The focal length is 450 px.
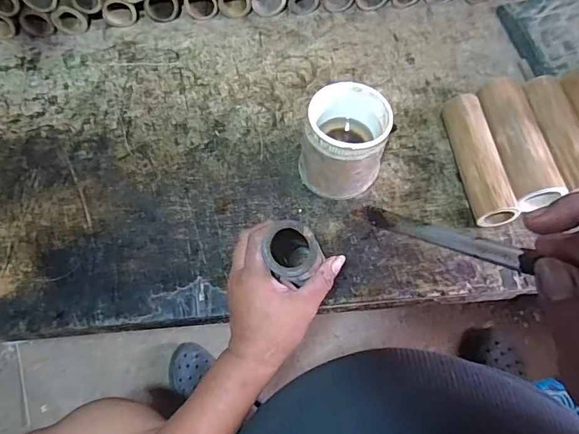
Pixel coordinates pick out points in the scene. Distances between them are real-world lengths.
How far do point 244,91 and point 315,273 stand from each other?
0.377 meters

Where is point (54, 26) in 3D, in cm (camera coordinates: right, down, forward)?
(-39.0, -31.7, 72.5)

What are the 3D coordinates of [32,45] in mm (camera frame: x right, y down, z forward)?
(-439, -293, 742)

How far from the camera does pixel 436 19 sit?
0.772 metres

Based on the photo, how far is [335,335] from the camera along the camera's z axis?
3.448ft

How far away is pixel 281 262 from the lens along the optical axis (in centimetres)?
38.3

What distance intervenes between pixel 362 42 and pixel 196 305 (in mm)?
499

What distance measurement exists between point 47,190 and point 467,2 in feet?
2.458

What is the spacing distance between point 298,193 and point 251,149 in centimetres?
9.8

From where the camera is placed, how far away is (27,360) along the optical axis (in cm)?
103.4

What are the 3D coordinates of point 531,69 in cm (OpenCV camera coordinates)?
(36.6, -22.4, 70.2)

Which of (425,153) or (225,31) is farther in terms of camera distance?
(225,31)

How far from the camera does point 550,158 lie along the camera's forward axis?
22.24 inches

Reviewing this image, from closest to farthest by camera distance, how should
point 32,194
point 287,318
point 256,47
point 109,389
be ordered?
1. point 287,318
2. point 32,194
3. point 256,47
4. point 109,389

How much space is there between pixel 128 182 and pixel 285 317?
1.113 ft

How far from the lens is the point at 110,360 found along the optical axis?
3.361 ft

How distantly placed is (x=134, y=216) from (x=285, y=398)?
13.14 inches

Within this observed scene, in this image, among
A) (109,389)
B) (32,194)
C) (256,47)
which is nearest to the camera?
(32,194)

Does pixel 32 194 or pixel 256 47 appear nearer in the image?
pixel 32 194

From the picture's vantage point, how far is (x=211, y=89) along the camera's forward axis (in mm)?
692

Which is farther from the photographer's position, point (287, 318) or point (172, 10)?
point (172, 10)

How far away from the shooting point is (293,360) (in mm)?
1029

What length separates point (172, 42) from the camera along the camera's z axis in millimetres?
738
